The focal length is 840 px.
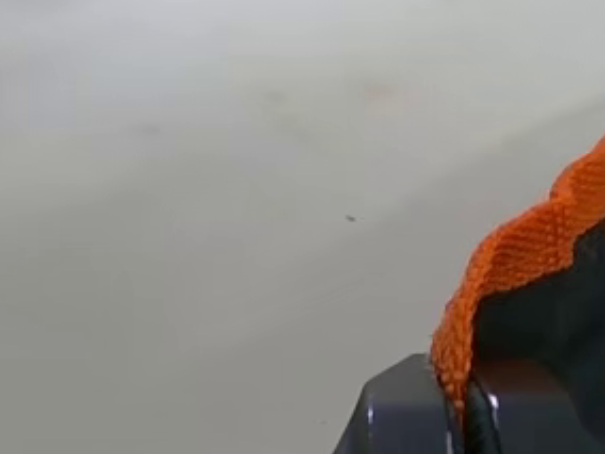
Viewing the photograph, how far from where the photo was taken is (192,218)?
16.2cm

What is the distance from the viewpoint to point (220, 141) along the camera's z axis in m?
0.178

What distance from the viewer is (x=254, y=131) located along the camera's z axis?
18.1 centimetres

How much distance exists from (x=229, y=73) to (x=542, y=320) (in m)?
0.105

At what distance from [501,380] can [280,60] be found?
135 millimetres

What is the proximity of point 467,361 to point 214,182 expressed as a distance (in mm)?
95

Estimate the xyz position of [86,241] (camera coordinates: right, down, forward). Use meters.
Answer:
(-0.039, 0.003, 0.156)

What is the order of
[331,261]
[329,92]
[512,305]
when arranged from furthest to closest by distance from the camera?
1. [329,92]
2. [331,261]
3. [512,305]

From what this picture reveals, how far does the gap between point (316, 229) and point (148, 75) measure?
0.198ft

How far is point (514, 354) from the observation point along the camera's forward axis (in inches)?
4.43

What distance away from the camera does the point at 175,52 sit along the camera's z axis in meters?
0.199

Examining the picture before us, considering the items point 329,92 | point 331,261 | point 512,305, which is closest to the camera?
point 512,305

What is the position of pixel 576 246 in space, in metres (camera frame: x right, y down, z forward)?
(0.038, 0.003, 0.116)

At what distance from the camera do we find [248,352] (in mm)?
137

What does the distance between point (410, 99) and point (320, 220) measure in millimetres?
45

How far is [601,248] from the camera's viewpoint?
0.123 m

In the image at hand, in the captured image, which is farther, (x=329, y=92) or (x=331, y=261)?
(x=329, y=92)

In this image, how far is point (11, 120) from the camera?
181 millimetres

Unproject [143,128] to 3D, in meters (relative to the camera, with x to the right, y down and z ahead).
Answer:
(-0.033, -0.020, 0.180)

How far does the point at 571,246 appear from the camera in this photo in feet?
0.376

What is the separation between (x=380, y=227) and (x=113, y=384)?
5.7cm
